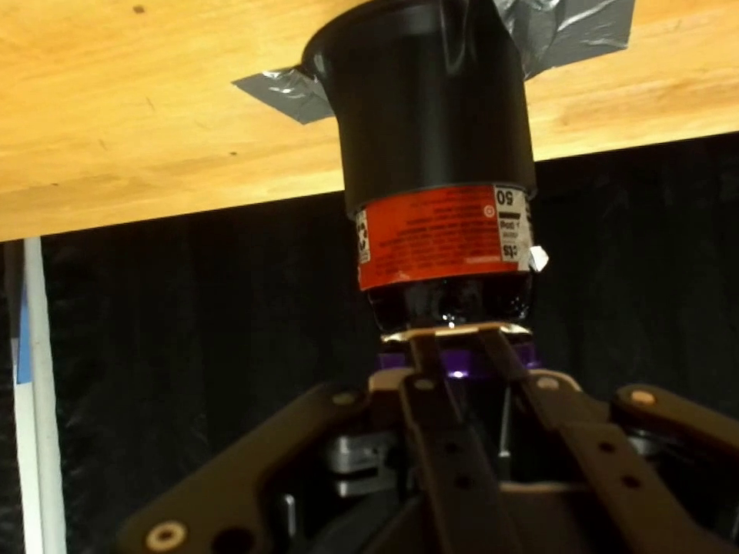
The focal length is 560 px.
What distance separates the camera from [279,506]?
3.84 inches

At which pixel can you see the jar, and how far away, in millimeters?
(453, 297), 214 millimeters

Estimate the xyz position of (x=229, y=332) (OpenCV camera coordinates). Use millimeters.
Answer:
(-192, 76, 768)

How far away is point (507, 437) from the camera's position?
0.14 m

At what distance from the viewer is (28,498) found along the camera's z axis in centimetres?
79.6

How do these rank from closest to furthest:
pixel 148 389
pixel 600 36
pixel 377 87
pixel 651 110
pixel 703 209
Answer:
pixel 377 87 → pixel 600 36 → pixel 651 110 → pixel 703 209 → pixel 148 389

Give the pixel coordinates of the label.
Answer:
(446,235)

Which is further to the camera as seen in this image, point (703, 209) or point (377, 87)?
point (703, 209)

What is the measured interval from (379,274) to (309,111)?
4.92 inches

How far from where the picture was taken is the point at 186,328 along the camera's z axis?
78.3cm

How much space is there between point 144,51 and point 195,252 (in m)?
0.59

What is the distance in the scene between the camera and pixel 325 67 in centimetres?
23.2

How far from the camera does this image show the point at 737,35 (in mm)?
271

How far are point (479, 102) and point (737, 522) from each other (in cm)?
15.7

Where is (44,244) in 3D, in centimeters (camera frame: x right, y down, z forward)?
(-49.8, -5.0, 85.0)

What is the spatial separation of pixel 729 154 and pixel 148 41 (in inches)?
27.51

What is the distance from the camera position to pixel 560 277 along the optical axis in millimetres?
705

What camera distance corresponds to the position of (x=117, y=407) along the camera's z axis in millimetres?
802

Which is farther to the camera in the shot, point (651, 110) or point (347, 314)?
point (347, 314)
